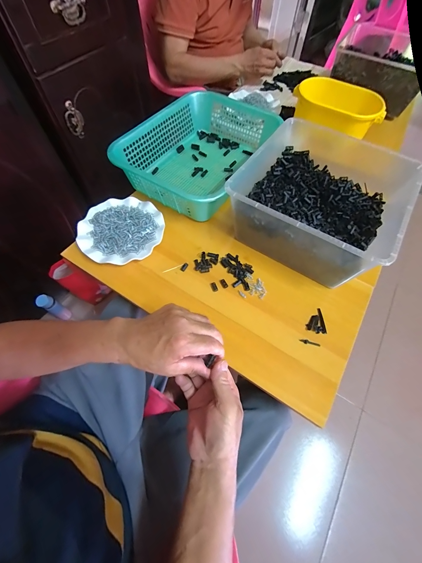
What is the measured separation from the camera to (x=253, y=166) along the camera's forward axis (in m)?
0.489

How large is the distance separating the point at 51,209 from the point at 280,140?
2.253ft

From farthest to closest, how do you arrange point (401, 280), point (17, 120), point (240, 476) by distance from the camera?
point (401, 280)
point (17, 120)
point (240, 476)

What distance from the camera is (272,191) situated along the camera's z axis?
0.547 metres

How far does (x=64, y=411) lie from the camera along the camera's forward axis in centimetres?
43.7

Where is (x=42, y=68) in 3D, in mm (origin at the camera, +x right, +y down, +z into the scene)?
(-383, -482, 553)

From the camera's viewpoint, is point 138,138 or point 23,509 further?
point 138,138

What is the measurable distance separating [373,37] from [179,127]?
1782 mm

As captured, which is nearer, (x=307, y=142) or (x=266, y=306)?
(x=266, y=306)

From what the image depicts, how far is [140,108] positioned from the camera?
32.09 inches

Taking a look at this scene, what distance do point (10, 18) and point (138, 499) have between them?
89.9 cm

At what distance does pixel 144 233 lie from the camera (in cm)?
52.8

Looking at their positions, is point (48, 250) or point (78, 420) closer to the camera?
point (78, 420)

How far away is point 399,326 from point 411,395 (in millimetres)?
352

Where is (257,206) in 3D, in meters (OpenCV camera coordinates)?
(0.080, -0.128, 0.411)

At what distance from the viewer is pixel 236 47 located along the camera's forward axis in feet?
3.160

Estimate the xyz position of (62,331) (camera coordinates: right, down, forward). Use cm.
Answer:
(-19.9, 6.7, 32.2)

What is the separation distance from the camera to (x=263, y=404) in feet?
1.477

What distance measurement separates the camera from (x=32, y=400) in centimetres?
43.7

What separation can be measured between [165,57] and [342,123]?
64.1 centimetres

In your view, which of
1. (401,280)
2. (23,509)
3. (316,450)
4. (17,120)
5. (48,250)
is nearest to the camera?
(23,509)

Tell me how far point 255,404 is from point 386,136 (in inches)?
39.60

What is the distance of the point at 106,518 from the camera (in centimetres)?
31.0
